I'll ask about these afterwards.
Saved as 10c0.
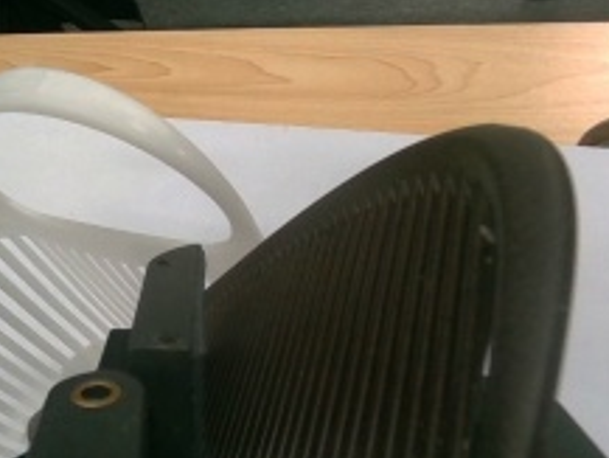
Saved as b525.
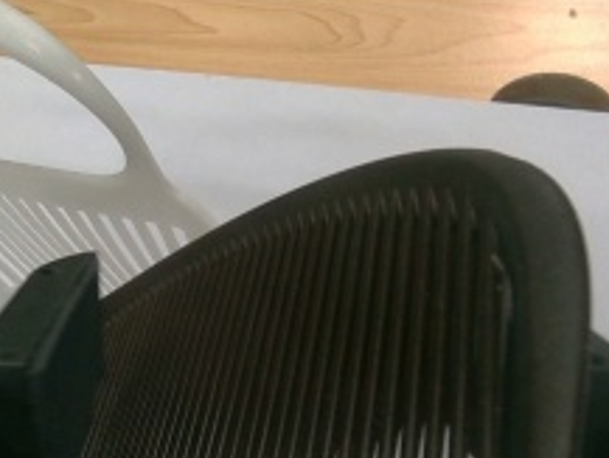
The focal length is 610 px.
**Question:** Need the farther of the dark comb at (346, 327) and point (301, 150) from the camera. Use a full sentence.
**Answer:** Of the dark comb at (346, 327) and point (301, 150), the one farther from the camera is point (301, 150).

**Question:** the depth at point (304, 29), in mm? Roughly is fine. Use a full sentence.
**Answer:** The scene depth at point (304, 29) is 334 mm.

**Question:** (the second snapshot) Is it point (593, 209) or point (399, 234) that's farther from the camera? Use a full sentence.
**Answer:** Checking point (593, 209) against point (399, 234), the farther from the camera turns out to be point (593, 209).

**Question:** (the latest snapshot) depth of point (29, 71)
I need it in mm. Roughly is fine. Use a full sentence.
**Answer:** From the lens, point (29, 71) is about 317 mm away.

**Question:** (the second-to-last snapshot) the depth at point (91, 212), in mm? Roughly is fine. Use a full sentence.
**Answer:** Point (91, 212) appears at a camera distance of 300 mm.

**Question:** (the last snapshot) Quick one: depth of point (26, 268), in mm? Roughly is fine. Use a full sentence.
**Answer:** The scene depth at point (26, 268) is 205 mm.

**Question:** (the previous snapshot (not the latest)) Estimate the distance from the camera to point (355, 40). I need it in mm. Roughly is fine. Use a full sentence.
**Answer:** The depth of point (355, 40) is 364 mm.

